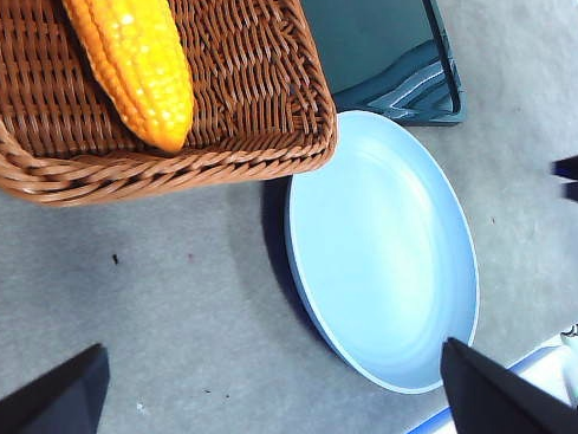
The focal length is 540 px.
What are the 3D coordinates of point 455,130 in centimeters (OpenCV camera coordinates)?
(16.6, -8.6, 54.1)

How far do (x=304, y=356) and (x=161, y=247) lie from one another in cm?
11.4

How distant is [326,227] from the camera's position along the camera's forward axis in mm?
378

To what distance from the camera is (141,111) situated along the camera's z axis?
0.25 metres

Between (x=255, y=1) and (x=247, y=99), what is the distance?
0.06m

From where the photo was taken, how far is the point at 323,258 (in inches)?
14.44

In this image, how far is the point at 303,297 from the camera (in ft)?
1.08

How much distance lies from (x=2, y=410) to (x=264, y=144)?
0.22 m

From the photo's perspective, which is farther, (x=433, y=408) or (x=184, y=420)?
(x=433, y=408)

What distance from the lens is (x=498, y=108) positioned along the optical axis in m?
0.62

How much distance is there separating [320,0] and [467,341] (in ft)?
0.97

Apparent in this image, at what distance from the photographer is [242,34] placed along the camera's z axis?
0.33m

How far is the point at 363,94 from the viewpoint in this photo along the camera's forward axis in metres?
0.45

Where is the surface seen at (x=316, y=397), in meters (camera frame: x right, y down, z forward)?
(0.017, 0.112, 0.330)

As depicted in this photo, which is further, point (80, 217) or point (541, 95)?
point (541, 95)

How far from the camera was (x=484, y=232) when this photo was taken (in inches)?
20.51

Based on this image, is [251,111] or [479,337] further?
[479,337]
